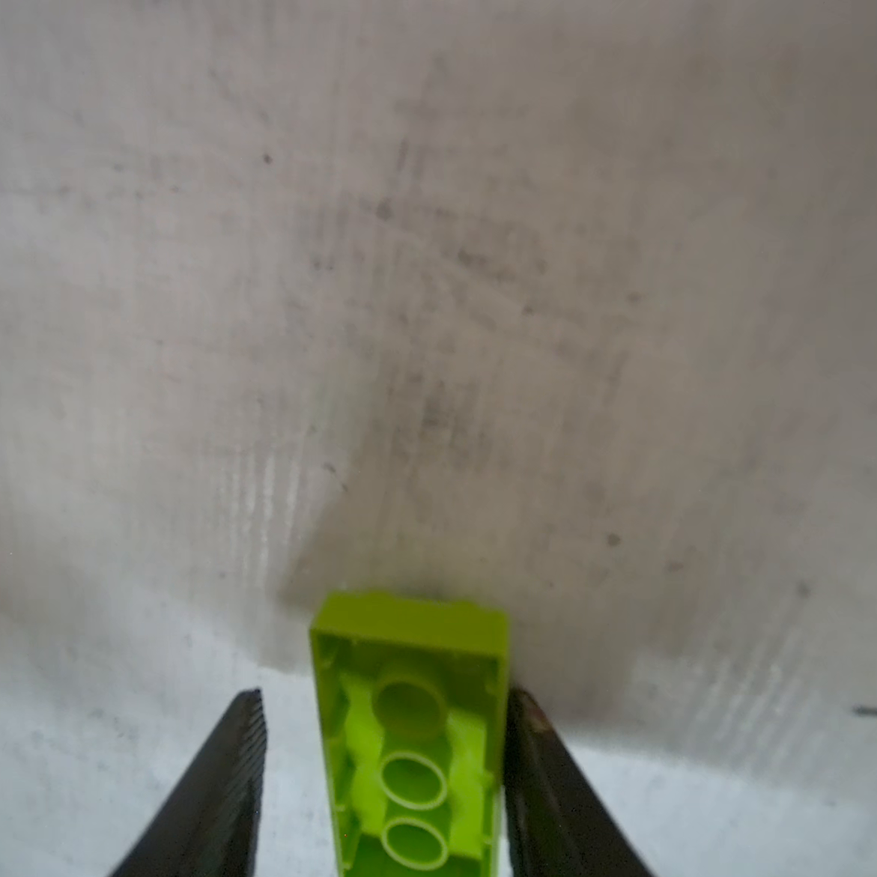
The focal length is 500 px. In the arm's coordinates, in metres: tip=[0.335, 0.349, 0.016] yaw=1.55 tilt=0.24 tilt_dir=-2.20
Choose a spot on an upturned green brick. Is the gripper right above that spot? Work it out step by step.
Upturned green brick: pixel (411, 779)
Where the gripper would land: (388, 726)
Offset right in the picture ≈ 0.005 m
Offset up in the picture ≈ -0.005 m
Picture right, in the arm's axes = (cos(yaw), sin(yaw)) = (cos(1.55), sin(1.55)) = (0.021, 1.000)
Picture up, in the arm's axes = (-sin(yaw), cos(yaw)) = (-1.000, 0.021)
Move = offset right * picture right + offset up * picture up = 0.005 * (0.021, 1.000) + (-0.005) * (-1.000, 0.021) = (0.005, 0.005) m
Target = tip + move = (0.335, 0.349) + (0.005, 0.005) = (0.340, 0.354) m
Distance to move = sqrt(0.005^2 + 0.005^2) = 0.007 m
Lined up (within 0.02 m)? 0.007 < 0.02, so yes
